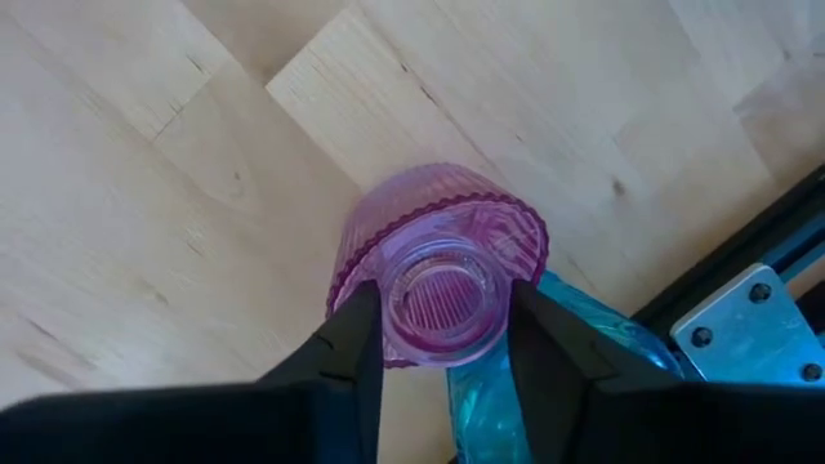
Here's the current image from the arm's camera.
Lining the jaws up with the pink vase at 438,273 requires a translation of 3 mm left and 6 mm up.
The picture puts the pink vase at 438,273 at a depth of 110 mm.
